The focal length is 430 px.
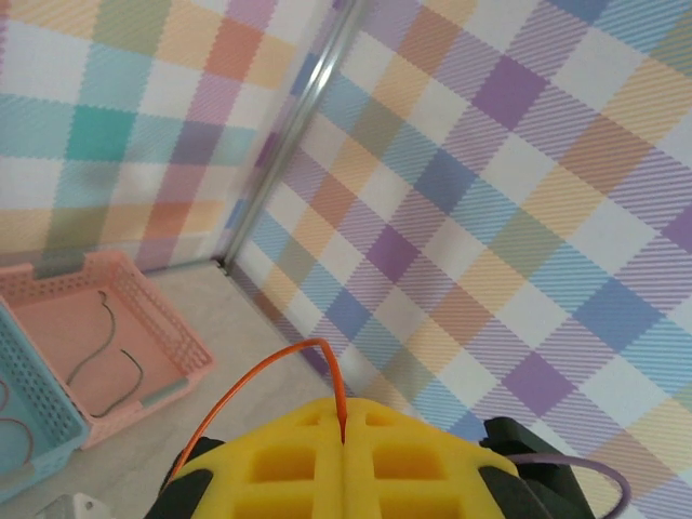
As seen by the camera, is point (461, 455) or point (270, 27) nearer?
point (461, 455)

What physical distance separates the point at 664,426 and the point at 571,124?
48.4cm

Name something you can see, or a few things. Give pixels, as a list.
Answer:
- thin orange cable (260,367)

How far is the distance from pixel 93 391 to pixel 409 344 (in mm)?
558

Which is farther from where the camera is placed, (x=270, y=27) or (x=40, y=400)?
(x=270, y=27)

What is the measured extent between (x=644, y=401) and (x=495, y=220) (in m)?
0.363

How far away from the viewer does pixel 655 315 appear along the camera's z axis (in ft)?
2.059

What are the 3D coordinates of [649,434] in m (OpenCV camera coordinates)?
(0.483, 0.270, 0.656)

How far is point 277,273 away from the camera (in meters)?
1.020

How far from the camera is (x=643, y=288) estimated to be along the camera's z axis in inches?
24.82

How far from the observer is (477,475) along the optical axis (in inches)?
2.39

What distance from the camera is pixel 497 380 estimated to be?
30.38 inches

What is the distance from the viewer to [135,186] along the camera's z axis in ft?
2.410

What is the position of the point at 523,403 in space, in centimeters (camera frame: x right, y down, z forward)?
(32.8, 25.5, 75.3)

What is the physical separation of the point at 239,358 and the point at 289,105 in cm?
52.3

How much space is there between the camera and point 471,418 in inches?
31.83

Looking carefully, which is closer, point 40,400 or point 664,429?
point 40,400

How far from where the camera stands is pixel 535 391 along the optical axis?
0.738m
